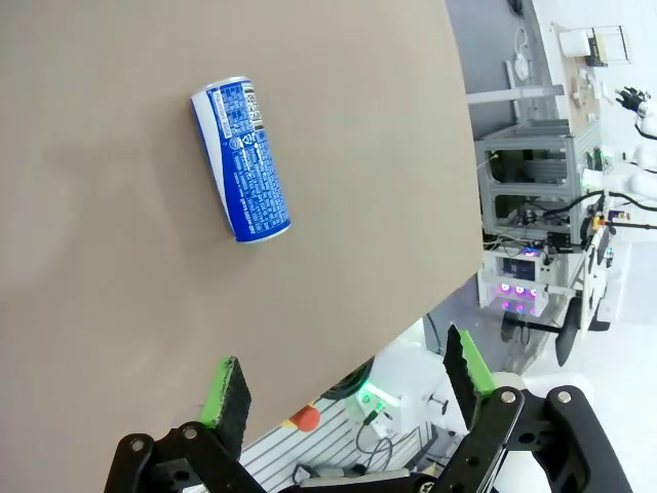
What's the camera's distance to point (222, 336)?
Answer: 14 inches.
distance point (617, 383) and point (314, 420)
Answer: 116 inches.
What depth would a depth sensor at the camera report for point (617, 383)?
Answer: 86 inches.
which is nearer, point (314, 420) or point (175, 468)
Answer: Point (175, 468).
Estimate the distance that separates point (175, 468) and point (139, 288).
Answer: 9 inches.
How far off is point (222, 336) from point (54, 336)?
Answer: 6 inches.
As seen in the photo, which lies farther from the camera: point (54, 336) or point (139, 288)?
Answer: Point (139, 288).
